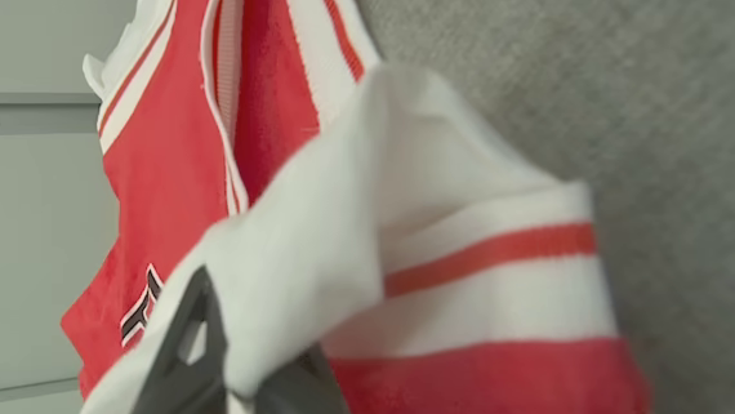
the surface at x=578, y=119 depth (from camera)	9.3 cm
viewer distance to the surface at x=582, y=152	9.3 cm
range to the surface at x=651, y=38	8.4 cm
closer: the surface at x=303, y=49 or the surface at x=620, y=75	the surface at x=620, y=75
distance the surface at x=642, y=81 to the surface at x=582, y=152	1.2 cm
